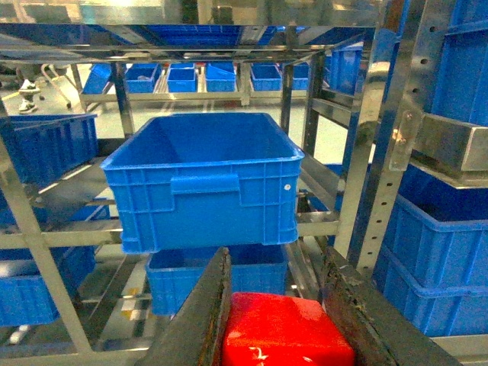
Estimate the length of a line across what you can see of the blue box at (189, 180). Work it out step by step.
Physical span: about 30.3 cm
Edge pixels: (110, 186), (298, 174)
Span in the image = sqrt((298 - 110)^2 + (186 - 174)^2) = 188 px
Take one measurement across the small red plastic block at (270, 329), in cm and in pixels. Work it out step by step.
Physical span: about 2.8 cm
Edge pixels: (226, 329), (337, 329)
Span in the image = 337 - 226 = 111 px
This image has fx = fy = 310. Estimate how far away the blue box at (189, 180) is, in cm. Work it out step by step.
Depth = focal length * physical span / span in the image = 310 * 30.3 / 188 = 50.0 cm
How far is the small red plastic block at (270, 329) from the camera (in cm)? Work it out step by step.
Depth = focal length * physical span / span in the image = 310 * 2.8 / 111 = 7.8 cm
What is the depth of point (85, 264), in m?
1.118
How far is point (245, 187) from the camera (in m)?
0.503
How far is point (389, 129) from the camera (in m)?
0.621
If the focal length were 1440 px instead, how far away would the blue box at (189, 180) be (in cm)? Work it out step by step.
Depth = focal length * physical span / span in the image = 1440 * 30.3 / 188 = 232.1 cm
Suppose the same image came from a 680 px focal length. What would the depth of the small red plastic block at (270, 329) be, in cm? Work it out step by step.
Depth = focal length * physical span / span in the image = 680 * 2.8 / 111 = 17.2 cm
